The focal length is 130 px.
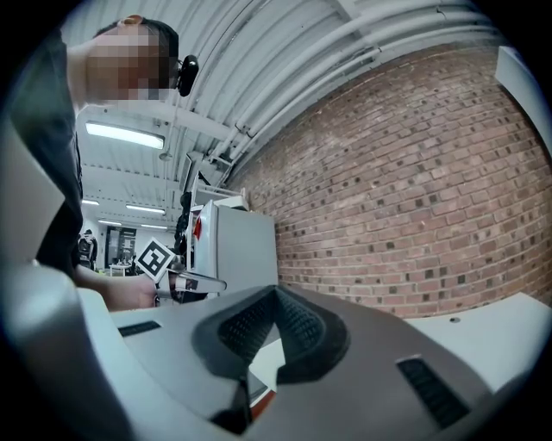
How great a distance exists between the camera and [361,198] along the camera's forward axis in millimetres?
697

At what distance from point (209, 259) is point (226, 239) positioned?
0.167 m

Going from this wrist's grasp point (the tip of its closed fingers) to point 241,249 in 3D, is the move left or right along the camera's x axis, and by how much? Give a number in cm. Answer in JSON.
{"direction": "left", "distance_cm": 24.0}

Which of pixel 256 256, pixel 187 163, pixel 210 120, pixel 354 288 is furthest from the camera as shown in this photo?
pixel 187 163

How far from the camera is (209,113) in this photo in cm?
131.5

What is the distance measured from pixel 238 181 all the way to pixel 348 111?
173.6cm

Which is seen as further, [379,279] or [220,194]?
[220,194]

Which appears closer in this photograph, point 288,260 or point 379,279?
point 379,279

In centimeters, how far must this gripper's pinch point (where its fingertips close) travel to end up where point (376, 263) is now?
75.1

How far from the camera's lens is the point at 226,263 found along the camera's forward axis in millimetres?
747

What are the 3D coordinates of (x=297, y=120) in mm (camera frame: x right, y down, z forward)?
(202, -1100, 1197)

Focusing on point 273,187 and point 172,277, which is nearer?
point 172,277

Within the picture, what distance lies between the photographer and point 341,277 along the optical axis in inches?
28.34

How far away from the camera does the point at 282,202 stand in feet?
3.894

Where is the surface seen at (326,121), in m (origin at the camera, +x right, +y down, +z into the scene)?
(0.414, -0.859, 0.923)

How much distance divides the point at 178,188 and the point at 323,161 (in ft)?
10.634

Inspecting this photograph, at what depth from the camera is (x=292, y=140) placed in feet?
3.935

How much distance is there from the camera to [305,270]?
3.011 feet

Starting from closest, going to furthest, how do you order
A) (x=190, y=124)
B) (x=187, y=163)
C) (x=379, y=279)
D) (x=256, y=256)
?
(x=379, y=279), (x=256, y=256), (x=190, y=124), (x=187, y=163)

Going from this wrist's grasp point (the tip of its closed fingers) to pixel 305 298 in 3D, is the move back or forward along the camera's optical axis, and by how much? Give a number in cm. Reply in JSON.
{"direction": "back", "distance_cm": 1.8}

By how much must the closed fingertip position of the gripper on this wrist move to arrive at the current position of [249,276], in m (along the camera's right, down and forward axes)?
(-0.191, 0.332, 0.733)

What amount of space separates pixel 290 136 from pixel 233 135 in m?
0.672

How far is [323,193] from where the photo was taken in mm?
895

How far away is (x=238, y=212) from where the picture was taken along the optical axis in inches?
35.12

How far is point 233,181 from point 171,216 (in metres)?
2.913

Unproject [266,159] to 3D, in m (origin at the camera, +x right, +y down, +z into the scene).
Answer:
(-0.140, -0.747, 1.487)

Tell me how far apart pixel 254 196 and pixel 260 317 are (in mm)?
1538
